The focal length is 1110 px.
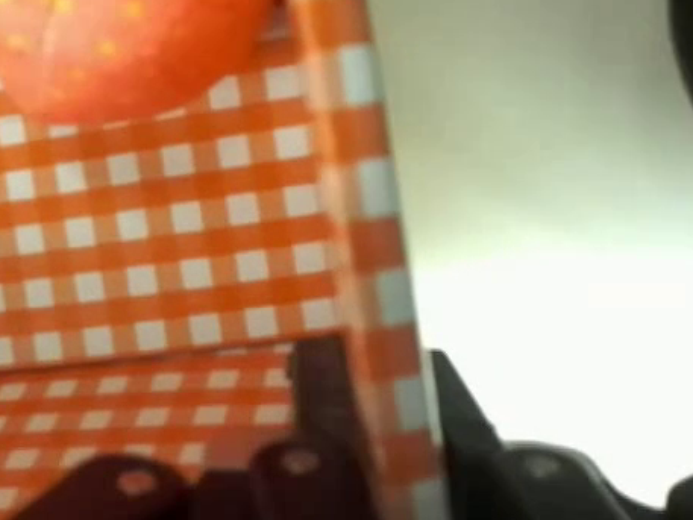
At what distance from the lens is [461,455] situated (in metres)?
0.135

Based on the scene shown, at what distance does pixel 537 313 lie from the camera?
0.213 meters

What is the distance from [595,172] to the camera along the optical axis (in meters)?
0.199

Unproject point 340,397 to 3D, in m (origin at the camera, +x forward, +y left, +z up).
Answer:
(0.145, 0.001, -0.018)

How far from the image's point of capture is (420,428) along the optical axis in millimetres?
120

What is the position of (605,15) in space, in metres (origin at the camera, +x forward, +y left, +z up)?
(0.190, -0.041, 0.039)

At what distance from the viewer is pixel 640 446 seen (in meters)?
0.212

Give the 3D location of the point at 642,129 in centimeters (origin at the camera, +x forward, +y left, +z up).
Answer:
(19.3, -4.7, 2.1)

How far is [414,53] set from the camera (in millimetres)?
209

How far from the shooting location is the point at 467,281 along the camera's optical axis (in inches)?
8.60

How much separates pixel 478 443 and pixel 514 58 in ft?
0.282

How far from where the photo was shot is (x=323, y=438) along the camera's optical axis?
0.435 feet

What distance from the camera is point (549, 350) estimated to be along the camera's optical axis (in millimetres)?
215
